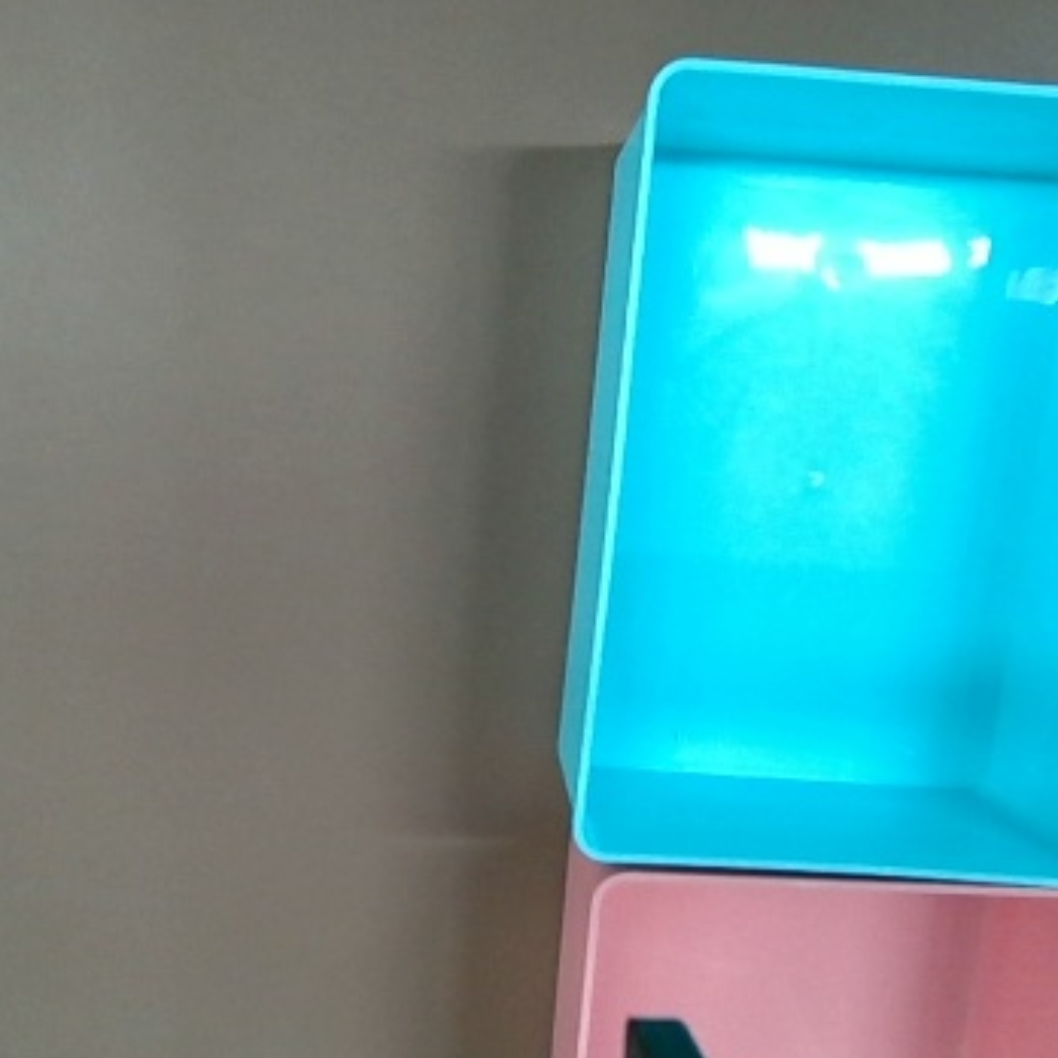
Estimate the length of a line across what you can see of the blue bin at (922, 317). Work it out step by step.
True span ≈ 32.0 cm
Edges: (872, 875), (950, 79)
Apparent span = √((950 - 872)² + (875 - 79)²) = 800 px
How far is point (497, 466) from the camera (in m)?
0.57
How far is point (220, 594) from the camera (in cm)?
57.6
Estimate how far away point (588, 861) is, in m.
0.54
